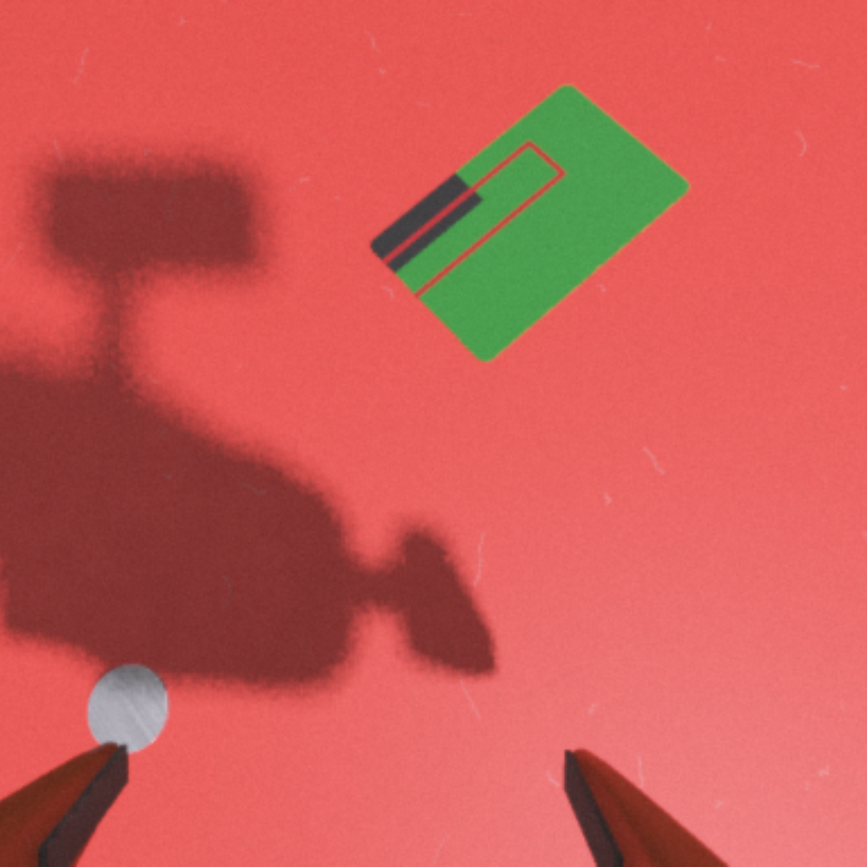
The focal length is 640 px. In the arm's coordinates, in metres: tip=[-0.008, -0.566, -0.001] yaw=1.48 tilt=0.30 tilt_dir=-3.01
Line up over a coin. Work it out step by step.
Coin: at (129, 707)
Where the gripper would land: (366, 727)
Gap right in the picture ~ -0.063 m
Gap up in the picture ~ 0.003 m
Picture right, in the arm's axes = (cos(yaw), sin(yaw)) = (cos(1.48), sin(1.48)) = (0.091, 0.996)
Picture up, in the arm's axes = (-sin(yaw), cos(yaw)) = (-0.996, 0.091)
Move = gap right * picture right + gap up * picture up = -0.063 * (0.091, 0.996) + 0.003 * (-0.996, 0.091) = (-0.009, -0.062) m
New position = tip + move = (-0.008, -0.566) + (-0.009, -0.062) = (-0.017, -0.628) m
Length of the move = sqrt((-0.009)**2 + (-0.062)**2) = 0.063 m
Lined up before moving (within 0.02 m)? 0.063 >= 0.02, so no
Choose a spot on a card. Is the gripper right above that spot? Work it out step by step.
Card: at (527, 220)
Where the gripper would land: (366, 727)
Gap right in the picture ~ 0.047 m
Gap up in the picture ~ 0.146 m
Picture right, in the arm's axes = (cos(yaw), sin(yaw)) = (cos(1.48), sin(1.48)) = (0.091, 0.996)
Picture up, in the arm's axes = (-sin(yaw), cos(yaw)) = (-0.996, 0.091)
Move = gap right * picture right + gap up * picture up = 0.047 * (0.091, 0.996) + 0.146 * (-0.996, 0.091) = (-0.141, 0.060) m
New position = tip + move = (-0.008, -0.566) + (-0.141, 0.060) = (-0.149, -0.506) m
Length of the move = sqrt((-0.141)**2 + 0.060**2) = 0.153 m
Lined up (within 0.02 m)? 0.153 >= 0.02, so no
